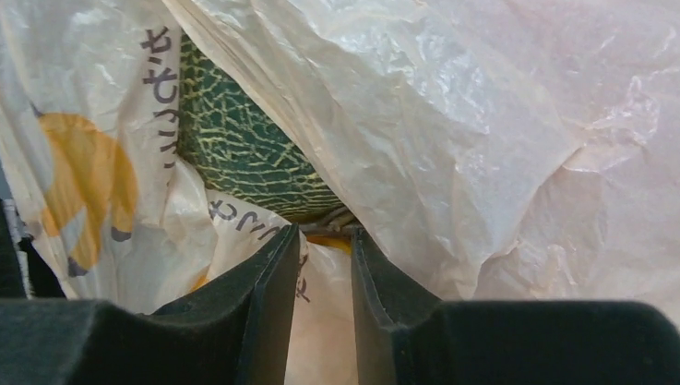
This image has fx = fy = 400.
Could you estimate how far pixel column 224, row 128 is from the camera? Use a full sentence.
From the lens, pixel column 224, row 128 is about 13.3 cm away.
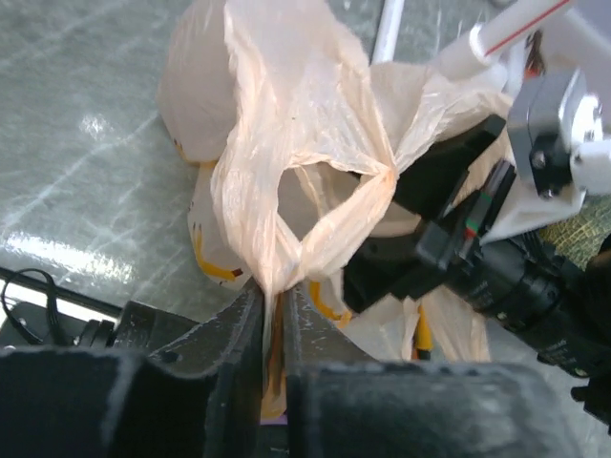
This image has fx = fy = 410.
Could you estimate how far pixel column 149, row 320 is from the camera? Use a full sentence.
From the lens, pixel column 149, row 320 is about 20.8 cm away.
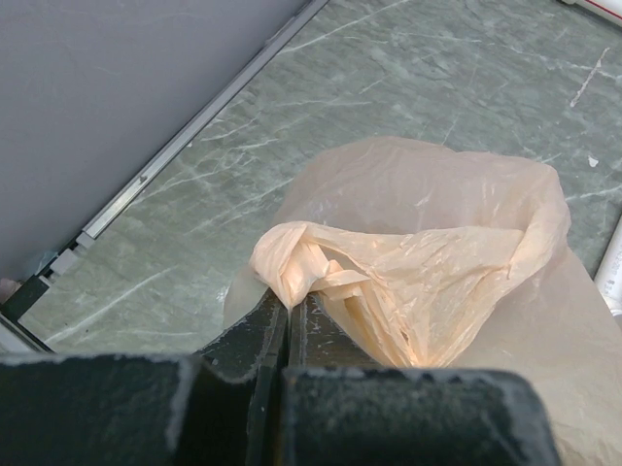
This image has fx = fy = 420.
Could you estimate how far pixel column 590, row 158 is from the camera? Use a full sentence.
From the lens, pixel column 590, row 158 is about 42.0 cm away.
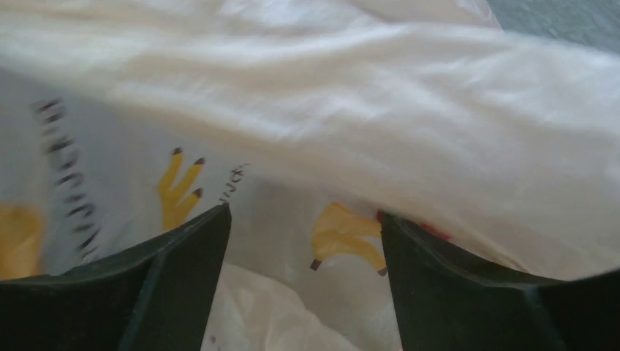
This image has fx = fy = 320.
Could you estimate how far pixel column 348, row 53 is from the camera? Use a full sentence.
From the lens, pixel column 348, row 53 is about 30.5 cm away.
